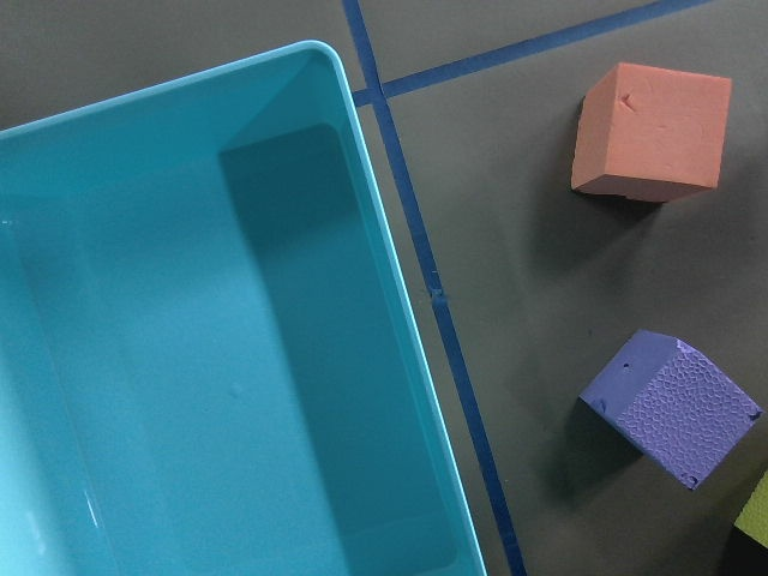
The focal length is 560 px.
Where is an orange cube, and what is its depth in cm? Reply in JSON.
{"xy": [652, 125], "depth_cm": 30.4}
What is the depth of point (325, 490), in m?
0.37
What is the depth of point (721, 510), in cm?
37.2
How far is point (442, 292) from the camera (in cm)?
36.5
